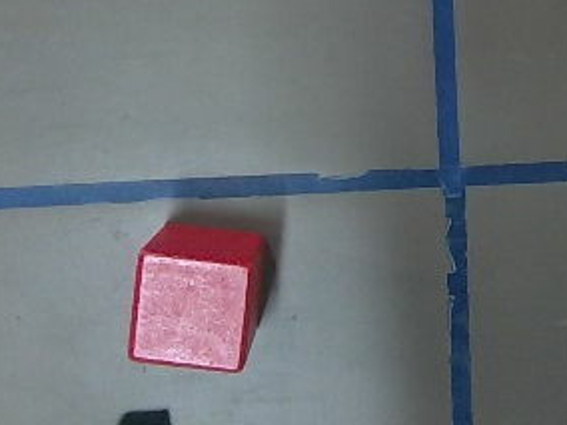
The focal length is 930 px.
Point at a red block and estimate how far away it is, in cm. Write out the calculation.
Pixel: (200, 278)
Edges: (191, 365), (206, 228)
Size in the image = √((206 − 191)² + (365 − 228)²) = 138 px
Real size ≈ 6.1 cm
Distance = focal length × real size / size in the image = 930 × 6.1 / 138 = 41.1 cm
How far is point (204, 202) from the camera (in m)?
0.434
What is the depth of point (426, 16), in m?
0.428
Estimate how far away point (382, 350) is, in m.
0.443
